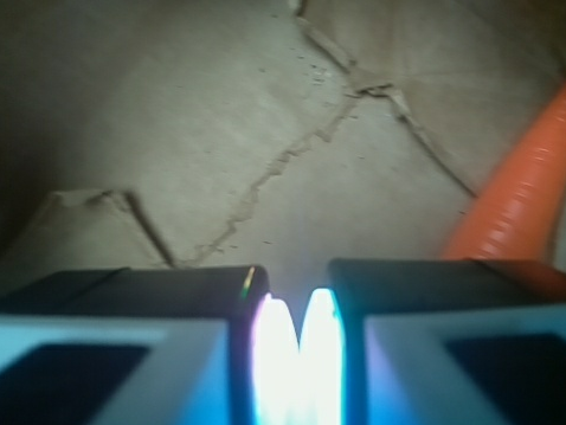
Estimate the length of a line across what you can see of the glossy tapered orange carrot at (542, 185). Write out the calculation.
Physical size ≈ 2.5 cm
Opposite edges: (503, 159), (564, 200)
Size in pixels = √((564 − 503)² + (200 − 159)²) = 73 px
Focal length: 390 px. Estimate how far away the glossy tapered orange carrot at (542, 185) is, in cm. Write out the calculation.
Depth = focal length × physical size ÷ size in pixels = 390 × 2.5 ÷ 73 = 13.4 cm
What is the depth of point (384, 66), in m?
0.153
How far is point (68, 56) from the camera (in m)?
0.146
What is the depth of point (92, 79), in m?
0.153
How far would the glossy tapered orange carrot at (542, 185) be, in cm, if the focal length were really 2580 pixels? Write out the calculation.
Depth = focal length × physical size ÷ size in pixels = 2580 × 2.5 ÷ 73 = 88.4 cm
